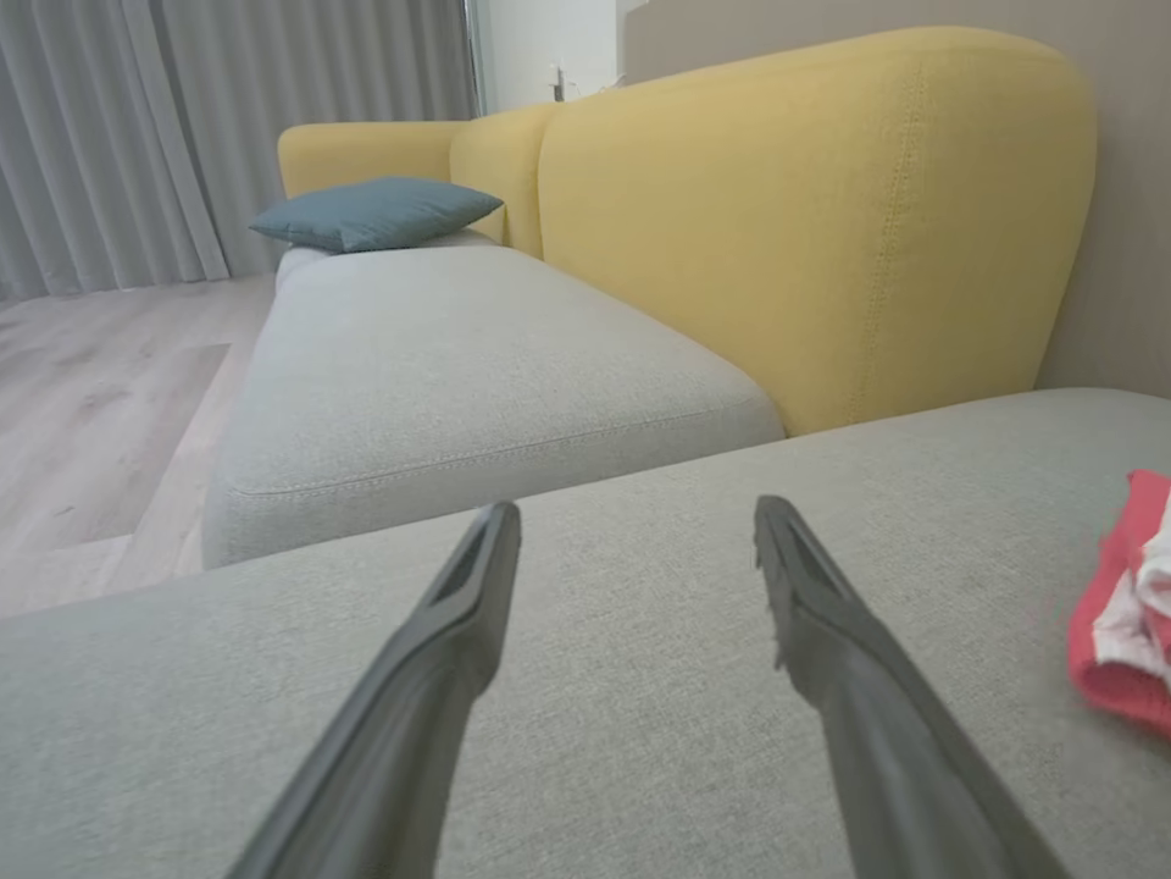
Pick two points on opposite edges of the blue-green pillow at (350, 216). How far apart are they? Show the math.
Real size ≈ 66.7 cm
Opposite edges: (250, 227), (501, 201)
Apparent size = sqrt((501 - 250)^2 + (227 - 201)^2) = 252 px
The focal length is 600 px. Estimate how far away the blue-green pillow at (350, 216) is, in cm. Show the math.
Distance = focal length * real size / apparent size = 600 * 66.7 / 252 = 158.8 cm
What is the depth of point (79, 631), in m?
0.277
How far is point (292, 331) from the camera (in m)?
0.787
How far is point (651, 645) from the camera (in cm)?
24.8
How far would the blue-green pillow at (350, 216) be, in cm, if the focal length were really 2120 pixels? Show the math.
Distance = focal length * real size / apparent size = 2120 * 66.7 / 252 = 561.1 cm
